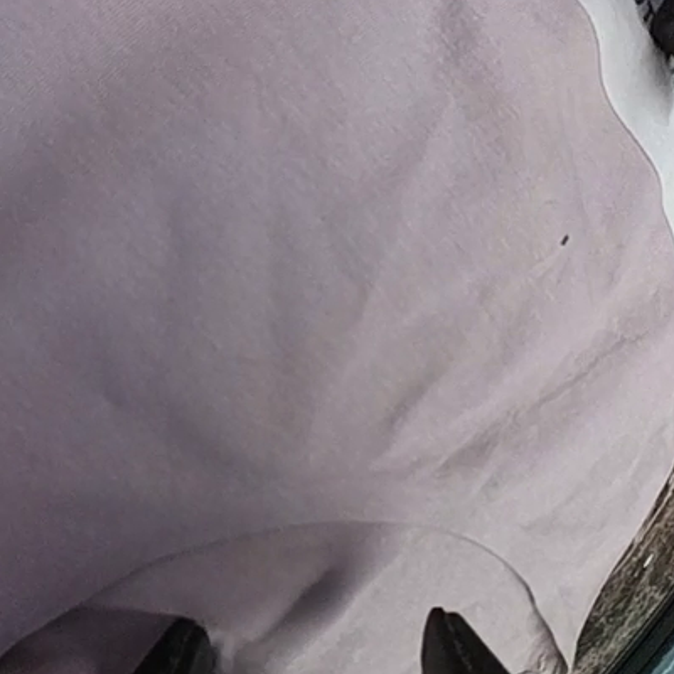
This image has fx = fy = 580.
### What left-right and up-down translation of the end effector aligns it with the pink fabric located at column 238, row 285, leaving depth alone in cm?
Left 1.2 cm, up 6.0 cm.

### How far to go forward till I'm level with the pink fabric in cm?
Approximately 1.5 cm.

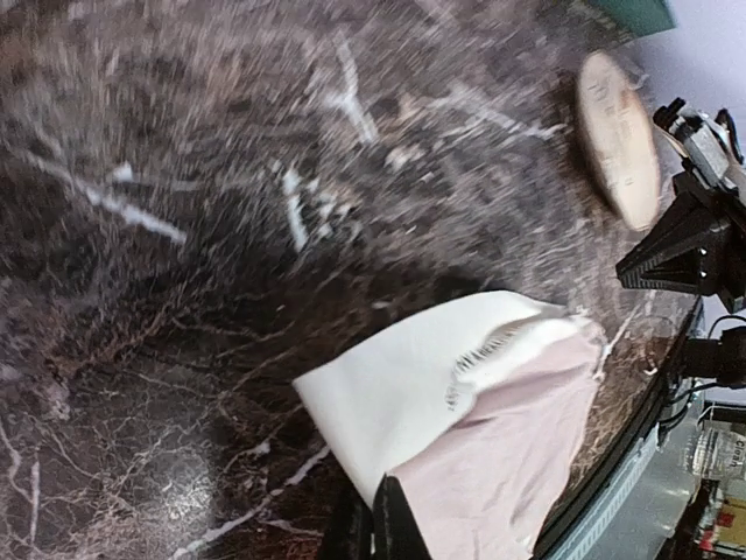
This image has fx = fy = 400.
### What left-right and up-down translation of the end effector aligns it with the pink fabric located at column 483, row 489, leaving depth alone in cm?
Right 6.8 cm, down 10.8 cm.

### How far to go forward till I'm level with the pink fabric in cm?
Approximately 7.7 cm.

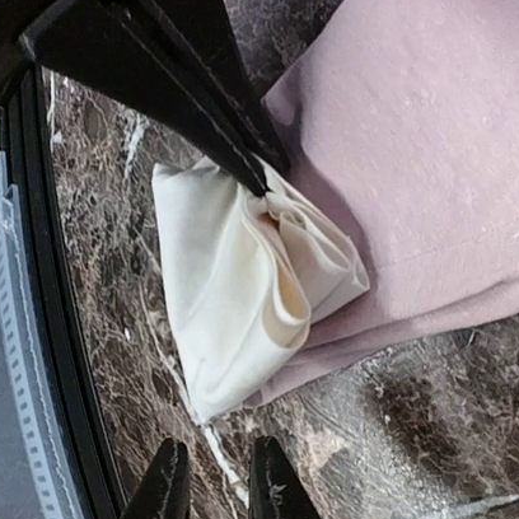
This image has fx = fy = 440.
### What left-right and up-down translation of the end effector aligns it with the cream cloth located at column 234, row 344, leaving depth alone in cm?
Right 0.4 cm, up 2.0 cm.

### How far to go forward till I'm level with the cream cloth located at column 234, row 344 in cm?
Approximately 2.6 cm.

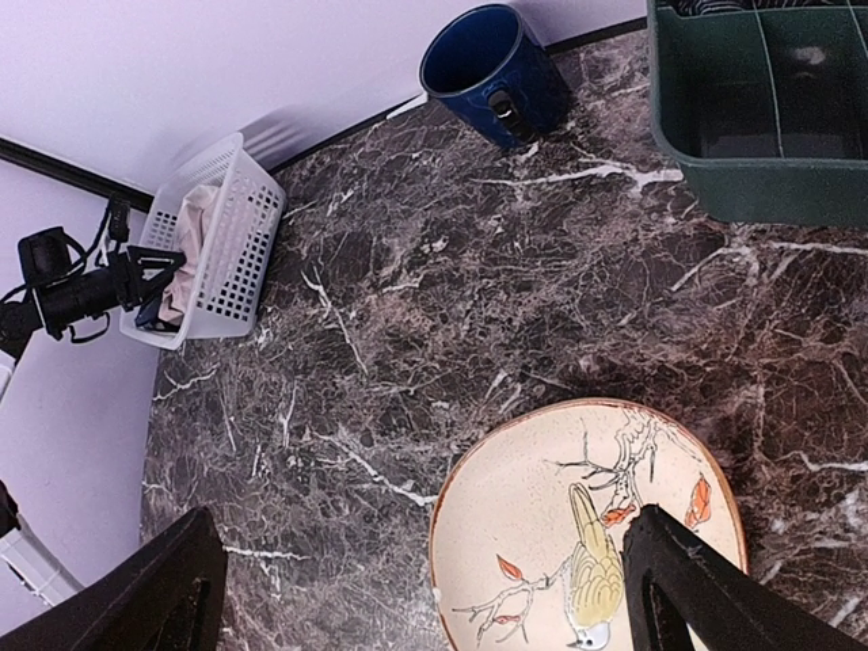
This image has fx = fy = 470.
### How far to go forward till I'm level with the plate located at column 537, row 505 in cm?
Approximately 12.9 cm.

